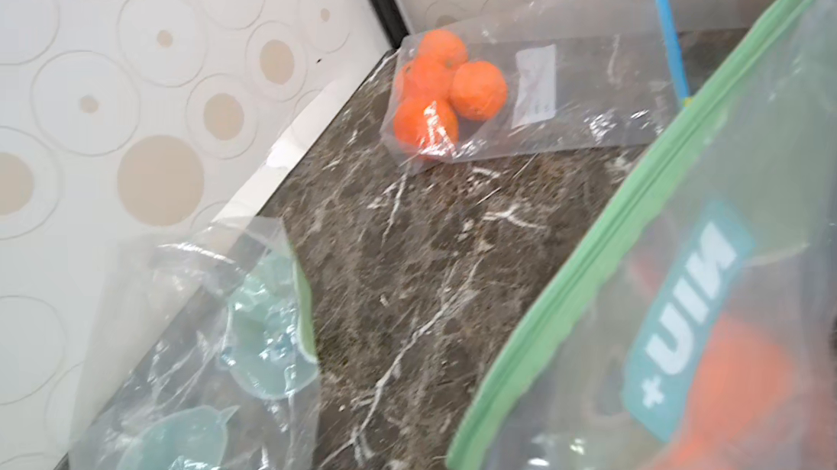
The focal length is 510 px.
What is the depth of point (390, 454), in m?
0.398
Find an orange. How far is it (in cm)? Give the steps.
Position in the image: (482, 91)
Endpoints: (478, 61), (478, 120)
Size in the image = 120 - 61 = 59 px
Real size ≈ 6.5 cm
Distance from the camera = focal length * real size / size in the image = 510 * 6.5 / 59 = 56.2 cm
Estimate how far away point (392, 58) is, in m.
0.826
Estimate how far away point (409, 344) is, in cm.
45.7
